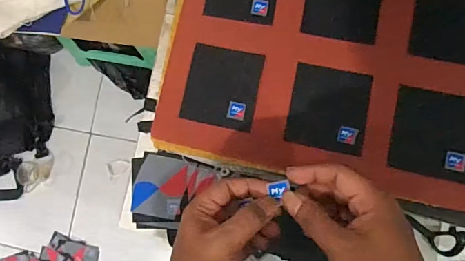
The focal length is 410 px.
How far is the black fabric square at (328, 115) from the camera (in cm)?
48.8
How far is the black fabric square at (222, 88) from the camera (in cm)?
50.9
